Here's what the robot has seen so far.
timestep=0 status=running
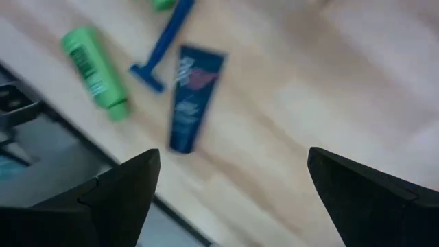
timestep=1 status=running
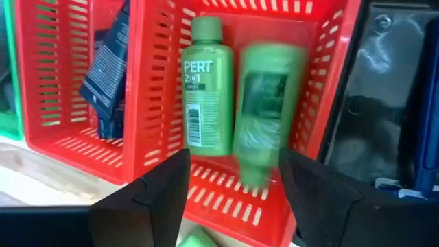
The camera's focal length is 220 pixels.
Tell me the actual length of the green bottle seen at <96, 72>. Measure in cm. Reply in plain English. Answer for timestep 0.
I'd say 9.8 centimeters.
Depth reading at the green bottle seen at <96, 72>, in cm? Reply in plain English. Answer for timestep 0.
I'd estimate 22.5 centimeters.
